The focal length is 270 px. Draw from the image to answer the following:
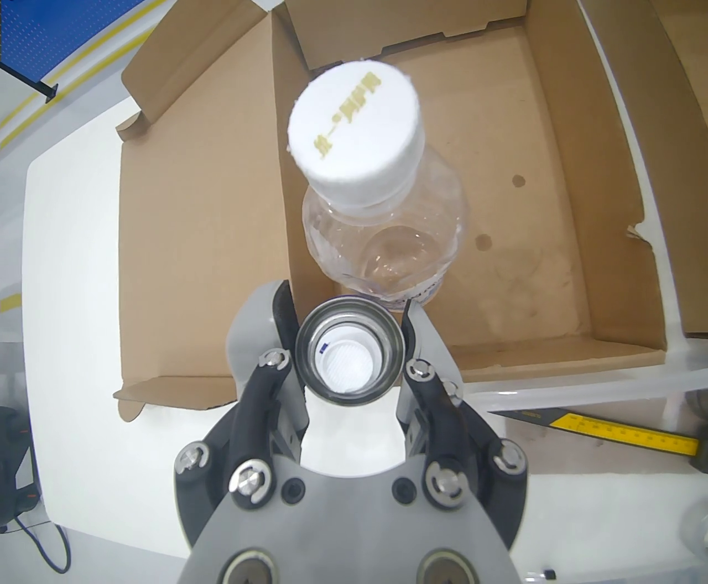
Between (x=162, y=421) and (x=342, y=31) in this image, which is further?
(x=162, y=421)

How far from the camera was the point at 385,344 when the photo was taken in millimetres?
109

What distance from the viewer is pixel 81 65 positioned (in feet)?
5.629

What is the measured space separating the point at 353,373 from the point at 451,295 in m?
0.145

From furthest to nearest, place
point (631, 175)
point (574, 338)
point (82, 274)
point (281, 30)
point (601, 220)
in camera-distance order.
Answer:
1. point (82, 274)
2. point (281, 30)
3. point (574, 338)
4. point (601, 220)
5. point (631, 175)

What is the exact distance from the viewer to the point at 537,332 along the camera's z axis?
20.1 cm

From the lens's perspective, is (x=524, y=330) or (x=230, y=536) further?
(x=524, y=330)

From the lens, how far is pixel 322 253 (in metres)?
0.102

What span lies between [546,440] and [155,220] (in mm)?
424

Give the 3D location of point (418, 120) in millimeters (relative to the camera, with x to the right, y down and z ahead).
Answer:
(14, -38, 53)

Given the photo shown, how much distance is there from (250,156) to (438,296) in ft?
0.630

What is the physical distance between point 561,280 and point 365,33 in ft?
0.888

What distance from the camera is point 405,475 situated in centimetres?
6.2

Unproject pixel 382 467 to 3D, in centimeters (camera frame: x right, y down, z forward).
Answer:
(2.9, 14.3, 22.7)

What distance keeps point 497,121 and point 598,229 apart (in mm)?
121

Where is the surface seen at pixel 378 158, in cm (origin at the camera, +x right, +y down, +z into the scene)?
(0.6, -2.9, 5.3)

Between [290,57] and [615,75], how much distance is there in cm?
24.4

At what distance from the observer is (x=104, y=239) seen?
334mm

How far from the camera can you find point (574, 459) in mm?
190

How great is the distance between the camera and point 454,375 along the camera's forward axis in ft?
0.317

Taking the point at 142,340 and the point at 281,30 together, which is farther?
the point at 142,340

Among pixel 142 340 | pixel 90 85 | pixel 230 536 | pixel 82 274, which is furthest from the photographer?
pixel 90 85

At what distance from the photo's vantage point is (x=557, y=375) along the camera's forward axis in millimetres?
129
